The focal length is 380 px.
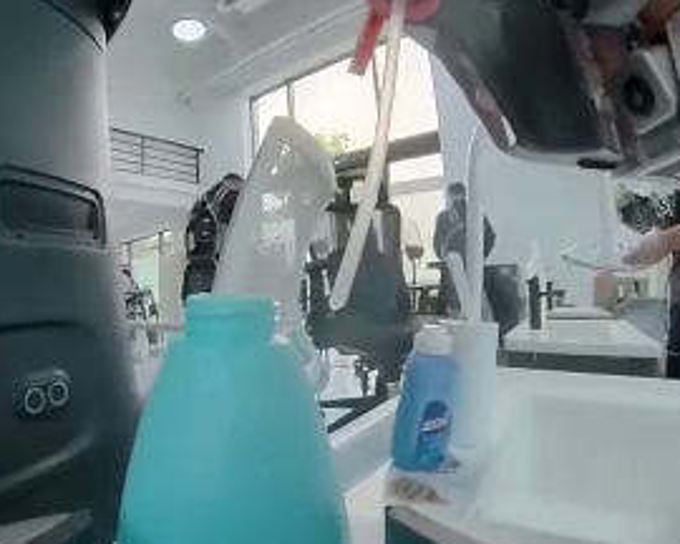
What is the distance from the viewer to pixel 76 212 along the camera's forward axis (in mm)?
296

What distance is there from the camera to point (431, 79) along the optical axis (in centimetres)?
477.5

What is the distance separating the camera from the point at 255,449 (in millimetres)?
64

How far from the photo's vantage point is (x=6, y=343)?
8.08 inches

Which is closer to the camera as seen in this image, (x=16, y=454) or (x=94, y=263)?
(x=16, y=454)

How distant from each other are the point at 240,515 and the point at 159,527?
17mm

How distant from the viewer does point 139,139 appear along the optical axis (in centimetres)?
516.2

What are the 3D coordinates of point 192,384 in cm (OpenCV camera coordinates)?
(-2.8, 2.1, 6.7)

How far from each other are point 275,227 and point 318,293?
99.7cm

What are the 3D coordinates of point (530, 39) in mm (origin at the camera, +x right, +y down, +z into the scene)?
(86, -101, 157)

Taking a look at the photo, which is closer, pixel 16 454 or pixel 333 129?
pixel 16 454

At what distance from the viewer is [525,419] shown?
0.384 m

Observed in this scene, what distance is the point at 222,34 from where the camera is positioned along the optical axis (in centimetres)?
539.0

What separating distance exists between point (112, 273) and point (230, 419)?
34.7 centimetres

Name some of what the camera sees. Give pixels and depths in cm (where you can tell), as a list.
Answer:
- small blue bottle [429,401]: 27.9 cm
- white sink [638,462]

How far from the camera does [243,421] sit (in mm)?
65

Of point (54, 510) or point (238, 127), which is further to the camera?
point (238, 127)

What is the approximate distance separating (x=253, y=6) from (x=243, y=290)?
6.032 meters
